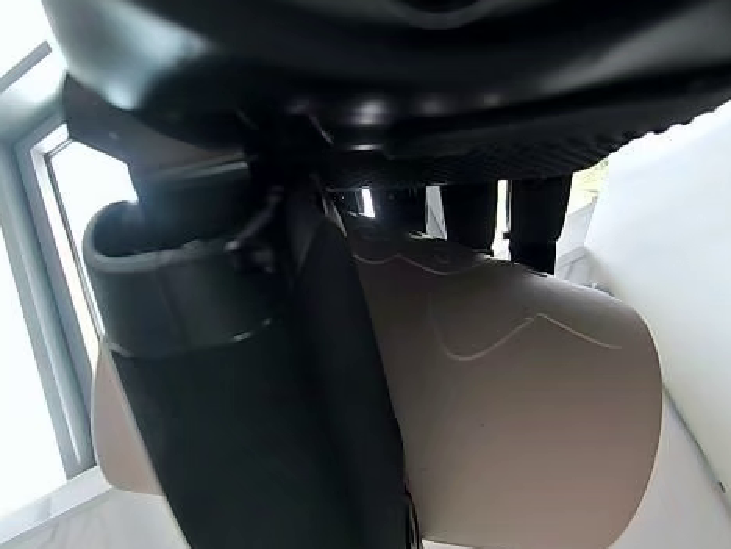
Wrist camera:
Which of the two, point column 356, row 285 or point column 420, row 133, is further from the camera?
Point column 356, row 285.
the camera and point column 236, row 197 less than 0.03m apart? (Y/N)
N.
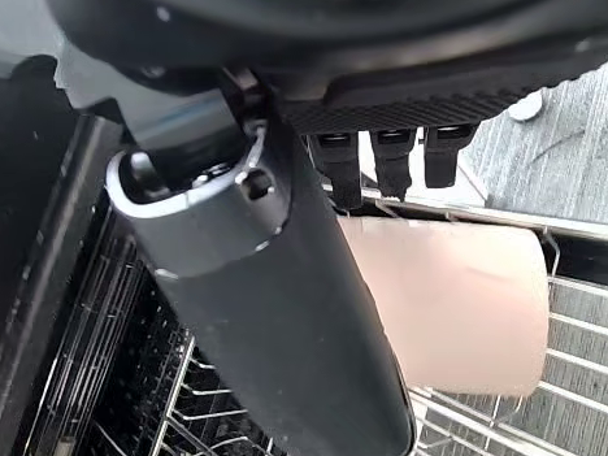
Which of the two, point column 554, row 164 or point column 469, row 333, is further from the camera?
Point column 554, row 164.
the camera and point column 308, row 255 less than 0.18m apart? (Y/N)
Y.
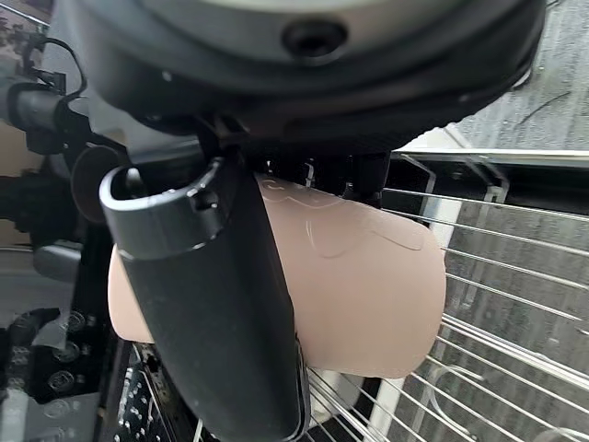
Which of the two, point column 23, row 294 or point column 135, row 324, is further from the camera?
Point column 23, row 294.
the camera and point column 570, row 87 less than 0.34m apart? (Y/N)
N.
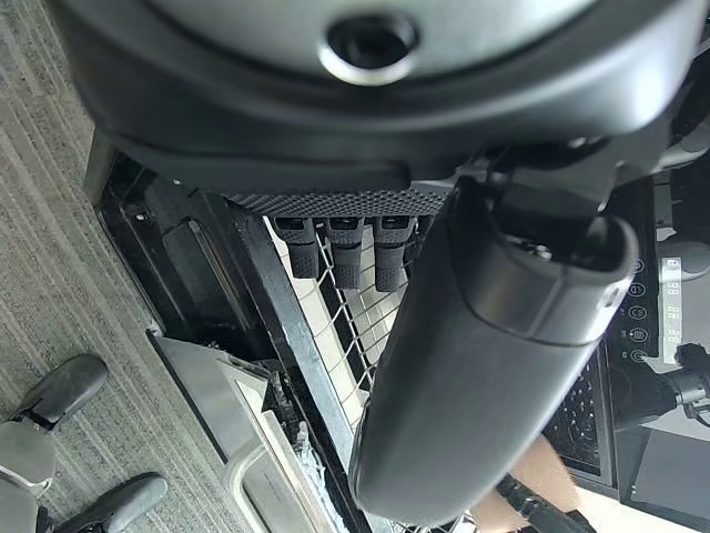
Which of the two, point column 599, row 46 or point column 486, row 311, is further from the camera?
Point column 486, row 311.
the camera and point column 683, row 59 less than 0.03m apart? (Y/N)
N.
